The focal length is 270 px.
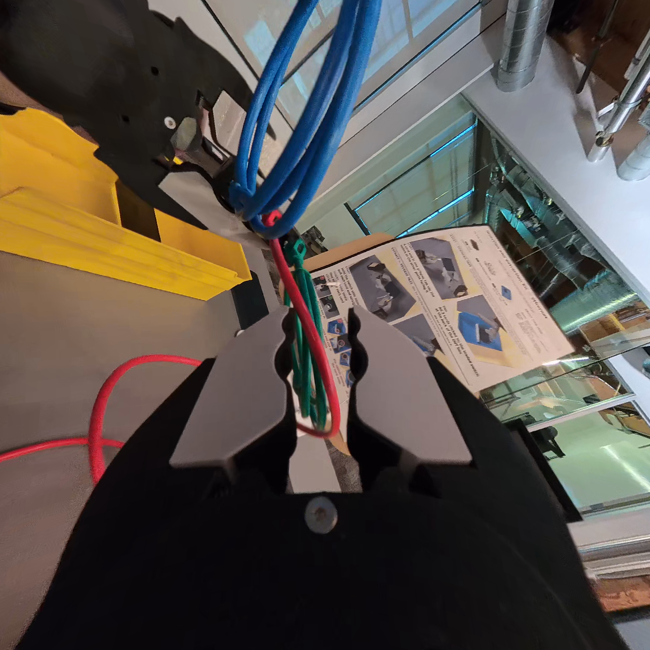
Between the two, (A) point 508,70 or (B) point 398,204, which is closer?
(A) point 508,70

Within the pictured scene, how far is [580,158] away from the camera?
7.500ft

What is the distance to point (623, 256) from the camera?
81.33 inches

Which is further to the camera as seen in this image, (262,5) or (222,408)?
(262,5)

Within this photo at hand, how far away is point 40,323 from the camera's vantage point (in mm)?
278

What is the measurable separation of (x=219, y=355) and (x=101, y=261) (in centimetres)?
34.2

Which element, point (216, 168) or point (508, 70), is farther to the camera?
point (508, 70)

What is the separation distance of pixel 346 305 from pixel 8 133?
492 millimetres

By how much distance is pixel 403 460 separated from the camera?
6.4 cm

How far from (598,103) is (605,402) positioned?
2870mm

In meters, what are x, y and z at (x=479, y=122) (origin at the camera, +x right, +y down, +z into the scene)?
(2.104, -2.760, 3.721)

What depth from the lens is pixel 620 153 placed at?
7.132ft

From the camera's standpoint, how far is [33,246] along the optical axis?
0.282 m

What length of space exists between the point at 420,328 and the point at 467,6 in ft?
12.550

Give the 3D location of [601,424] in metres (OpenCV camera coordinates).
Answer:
(4.082, 1.461, 4.023)

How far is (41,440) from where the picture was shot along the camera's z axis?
9.41 inches

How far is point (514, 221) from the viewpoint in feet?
13.061

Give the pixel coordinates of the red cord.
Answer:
(316, 337)
